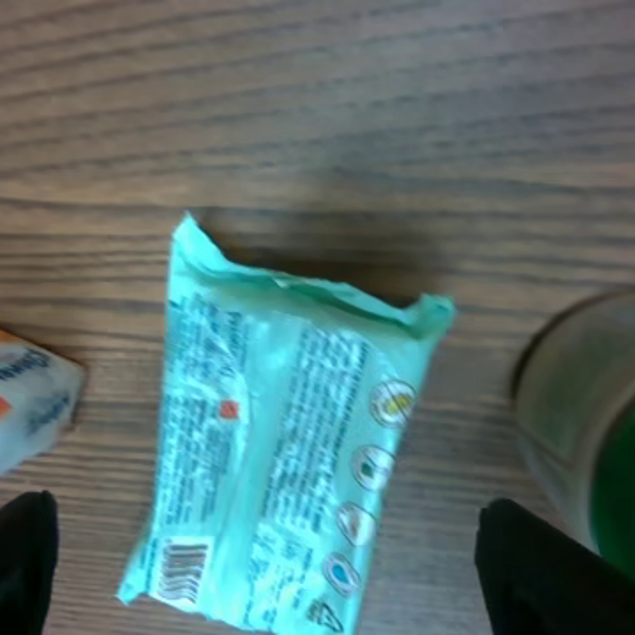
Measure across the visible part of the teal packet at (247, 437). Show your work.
Real span ~ 6.4 cm
Opposite edges: (159, 409), (386, 481)
Span in the image = sqrt((386 - 159)**2 + (481 - 409)**2) = 238 px
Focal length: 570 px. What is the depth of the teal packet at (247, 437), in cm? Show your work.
Distance from the camera = focal length * real span / span in the image = 570 * 6.4 / 238 = 15.3 cm
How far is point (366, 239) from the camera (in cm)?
16.9
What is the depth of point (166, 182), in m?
0.175
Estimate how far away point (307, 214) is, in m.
0.171
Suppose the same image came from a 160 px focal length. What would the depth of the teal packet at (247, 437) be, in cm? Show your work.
Distance from the camera = focal length * real span / span in the image = 160 * 6.4 / 238 = 4.3 cm
